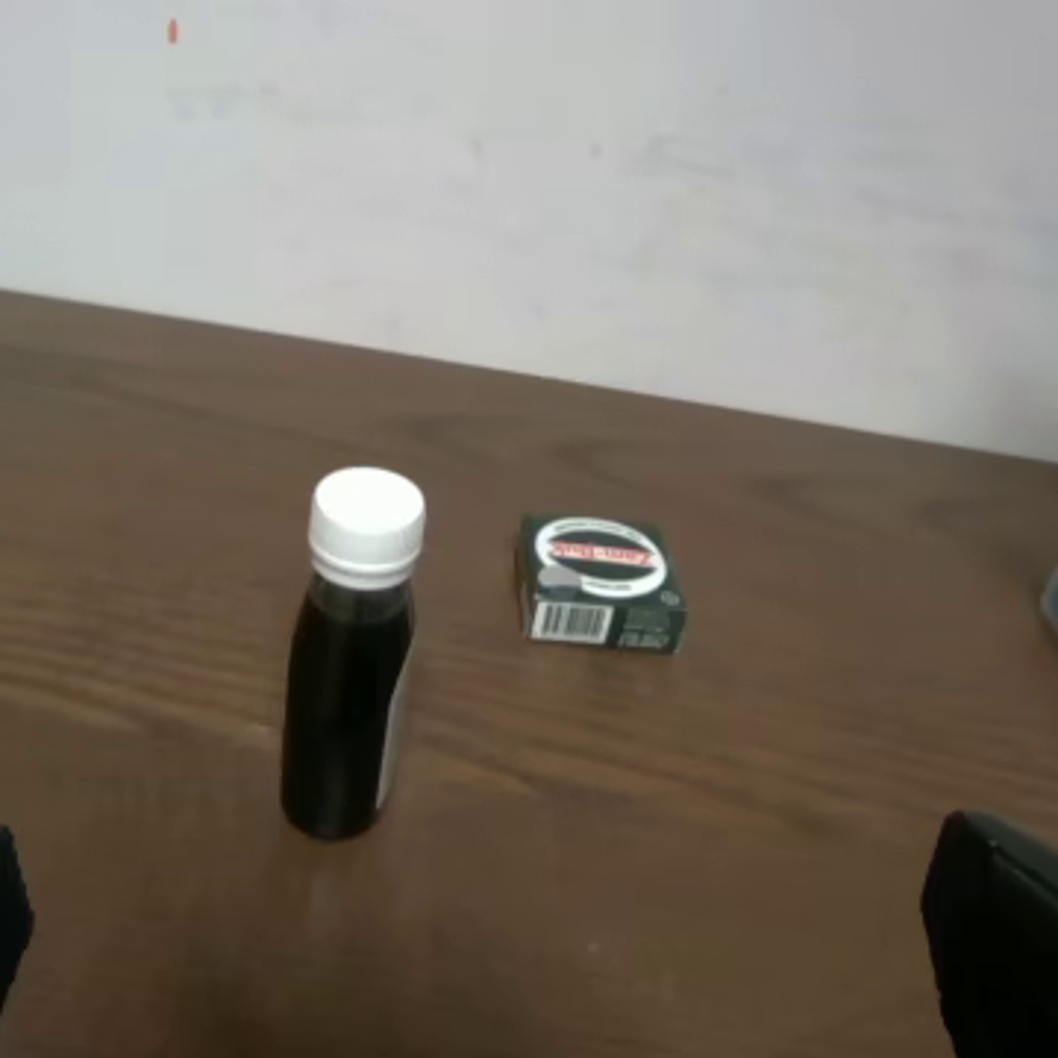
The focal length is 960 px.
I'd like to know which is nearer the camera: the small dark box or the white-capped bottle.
the white-capped bottle

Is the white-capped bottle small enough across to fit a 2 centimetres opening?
no

